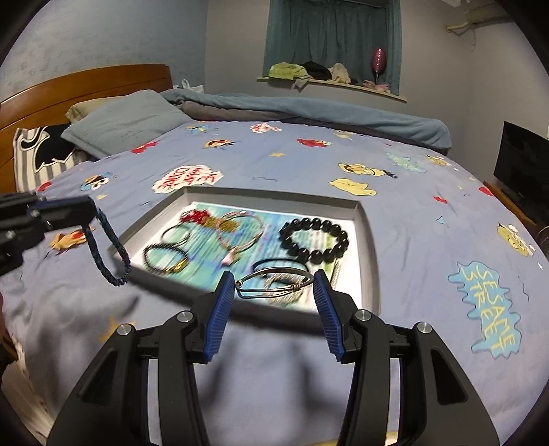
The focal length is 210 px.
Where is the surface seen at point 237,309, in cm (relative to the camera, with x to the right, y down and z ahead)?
(-3.0, 7.2, 16.9)

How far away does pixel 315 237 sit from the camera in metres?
0.276

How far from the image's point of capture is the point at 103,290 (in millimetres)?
185

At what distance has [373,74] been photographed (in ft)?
6.504

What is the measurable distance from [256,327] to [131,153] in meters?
0.756

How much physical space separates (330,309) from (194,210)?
0.296 metres

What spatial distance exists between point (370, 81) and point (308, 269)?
9.114 ft

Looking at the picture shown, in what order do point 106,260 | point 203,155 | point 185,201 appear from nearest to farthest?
point 106,260 → point 185,201 → point 203,155

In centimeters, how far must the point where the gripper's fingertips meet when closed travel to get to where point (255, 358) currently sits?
7.1

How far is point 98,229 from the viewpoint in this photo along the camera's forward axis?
28.7cm

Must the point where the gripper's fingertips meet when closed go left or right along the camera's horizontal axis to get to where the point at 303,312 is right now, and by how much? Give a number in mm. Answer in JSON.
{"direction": "right", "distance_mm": 22}

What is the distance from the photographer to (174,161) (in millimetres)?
551

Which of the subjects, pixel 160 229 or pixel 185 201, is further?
pixel 185 201

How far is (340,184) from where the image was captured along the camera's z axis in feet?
1.374

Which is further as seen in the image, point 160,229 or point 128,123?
point 128,123

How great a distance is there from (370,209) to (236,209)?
0.742ft

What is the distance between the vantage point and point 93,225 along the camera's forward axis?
0.297m

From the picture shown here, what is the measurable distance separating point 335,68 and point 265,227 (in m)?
2.561

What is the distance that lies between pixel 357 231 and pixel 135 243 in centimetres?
30.5

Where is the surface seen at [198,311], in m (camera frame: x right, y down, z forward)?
(-0.032, 0.038, 0.082)

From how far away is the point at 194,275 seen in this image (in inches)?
8.66

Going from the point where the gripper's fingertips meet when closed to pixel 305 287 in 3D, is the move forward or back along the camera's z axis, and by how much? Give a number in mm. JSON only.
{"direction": "forward", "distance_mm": 78}

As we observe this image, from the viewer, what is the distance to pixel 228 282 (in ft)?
0.356

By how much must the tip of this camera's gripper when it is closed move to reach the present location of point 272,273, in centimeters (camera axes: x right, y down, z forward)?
(0.0, 1.7, 9.5)

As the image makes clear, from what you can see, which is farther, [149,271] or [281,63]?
[281,63]

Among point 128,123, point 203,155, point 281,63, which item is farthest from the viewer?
point 281,63

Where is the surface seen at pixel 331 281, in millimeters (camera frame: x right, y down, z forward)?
(63, 60, 210)
